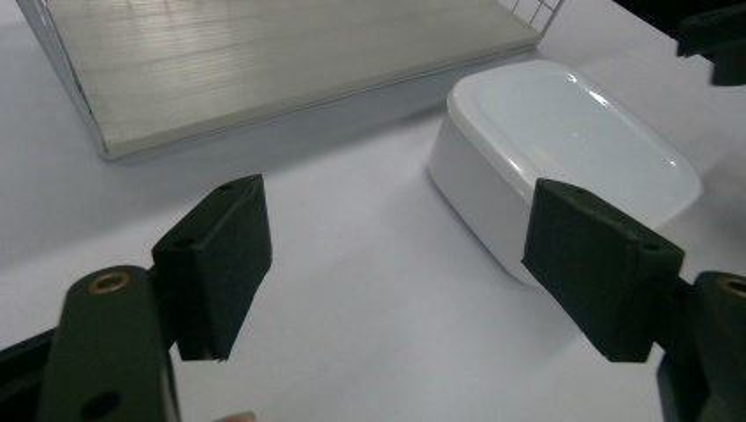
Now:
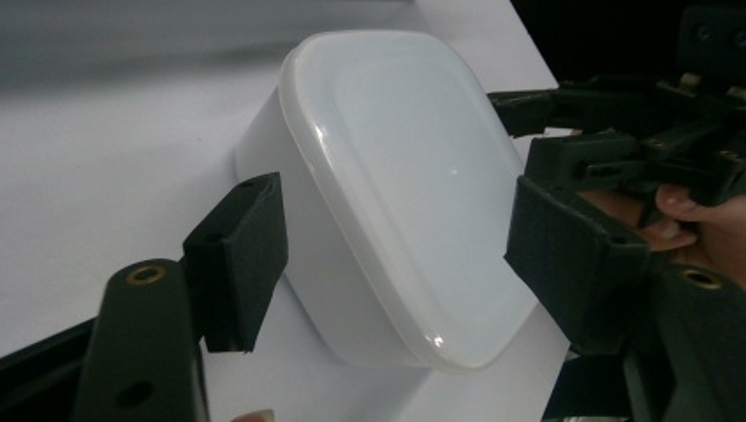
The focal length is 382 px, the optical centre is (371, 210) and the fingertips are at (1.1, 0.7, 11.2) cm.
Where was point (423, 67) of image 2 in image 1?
[542, 77]
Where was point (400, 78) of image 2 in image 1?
[525, 86]
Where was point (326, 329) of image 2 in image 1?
[508, 260]
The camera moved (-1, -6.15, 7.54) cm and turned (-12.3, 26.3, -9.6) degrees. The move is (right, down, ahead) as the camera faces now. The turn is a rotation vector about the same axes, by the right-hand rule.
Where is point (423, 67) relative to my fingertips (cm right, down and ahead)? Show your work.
Same point in image 1: (542, 77)
Lens distortion: small
Corrected for the turn = (542, 77) rotated by (12.3, -26.3, 9.6) degrees = (389, 12)
Disparity in y = 12 - 67 = -55 px
Pixels from centre = 12 - 210 = -198 px
Depth = (focal length · move down - pixels from centre · move ahead) / disparity = (382 · (-6.15) - (-198) · 7.54) / (-55) = (-2349.3 - (-1492.92)) / (-55) = -856.38 / (-55) = 15.6 cm
Right of the camera = (x - centre x) · depth / focal length = (423 - 371) · 15.6 / 382 = 2.1 cm
Down from the camera = (y - centre y) · depth / focal length = (67 - 210) · 15.6 / 382 = -5.8 cm
Offset = (right, down, depth) - fingertips = (2.1, -5.8, 15.6) - (1.1, 0.7, 11.2) = (1.0, -6.5, 4.4) cm
Is that point where the fingertips would close? no
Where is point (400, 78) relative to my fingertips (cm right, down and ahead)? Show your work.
Same point in image 1: (525, 86)
Lens distortion: small
Corrected for the turn = (525, 86) rotated by (12.3, -26.3, 9.6) degrees = (372, 16)
Disparity in y = 16 - 78 = -62 px
Pixels from centre = 16 - 210 = -194 px
Depth = (focal length · move down - pixels from centre · move ahead) / disparity = (382 · (-6.15) - (-194) · 7.54) / (-62) = (-2349.3 - (-1462.76)) / (-62) = -886.54 / (-62) = 14.3 cm
Right of the camera = (x - centre x) · depth / focal length = (400 - 371) · 14.3 / 382 = 1.1 cm
Down from the camera = (y - centre y) · depth / focal length = (78 - 210) · 14.3 / 382 = -4.9 cm
Offset = (right, down, depth) - fingertips = (1.1, -4.9, 14.3) - (1.1, 0.7, 11.2) = (0.0, -5.6, 3.1) cm
Is that point where the fingertips would close? no
